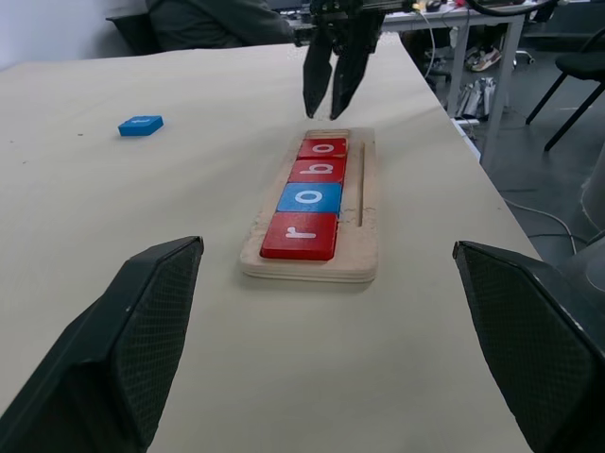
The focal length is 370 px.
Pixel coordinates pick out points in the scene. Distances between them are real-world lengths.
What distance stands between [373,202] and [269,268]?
6.7cm

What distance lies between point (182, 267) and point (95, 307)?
0.025m

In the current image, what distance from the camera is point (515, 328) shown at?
7.3 centimetres

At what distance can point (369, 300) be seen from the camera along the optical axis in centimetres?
14.2

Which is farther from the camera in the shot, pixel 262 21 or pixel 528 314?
pixel 262 21

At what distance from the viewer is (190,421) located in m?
0.090

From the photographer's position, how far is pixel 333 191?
19.3cm

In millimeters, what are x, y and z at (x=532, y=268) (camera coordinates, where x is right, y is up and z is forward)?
(45, -8, 72)

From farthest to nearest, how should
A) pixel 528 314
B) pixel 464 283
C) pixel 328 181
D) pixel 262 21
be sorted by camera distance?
1. pixel 262 21
2. pixel 328 181
3. pixel 464 283
4. pixel 528 314

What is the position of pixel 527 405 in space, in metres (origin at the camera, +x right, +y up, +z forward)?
(0.043, -0.034, 0.069)

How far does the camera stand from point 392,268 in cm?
15.6

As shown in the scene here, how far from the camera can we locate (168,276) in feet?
0.250

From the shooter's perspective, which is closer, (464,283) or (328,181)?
(464,283)

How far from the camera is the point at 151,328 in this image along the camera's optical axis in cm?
6.7

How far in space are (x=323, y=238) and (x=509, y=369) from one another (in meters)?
0.094

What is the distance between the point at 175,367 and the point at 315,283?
7.8 centimetres

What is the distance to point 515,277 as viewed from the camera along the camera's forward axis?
74 mm

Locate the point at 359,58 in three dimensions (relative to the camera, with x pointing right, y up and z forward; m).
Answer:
(0.040, 0.121, 0.258)

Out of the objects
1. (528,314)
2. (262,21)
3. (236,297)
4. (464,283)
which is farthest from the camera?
(262,21)

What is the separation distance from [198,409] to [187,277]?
0.113 feet

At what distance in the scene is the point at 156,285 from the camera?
0.070m

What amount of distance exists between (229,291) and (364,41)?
0.664ft

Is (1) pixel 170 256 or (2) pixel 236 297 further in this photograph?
(2) pixel 236 297
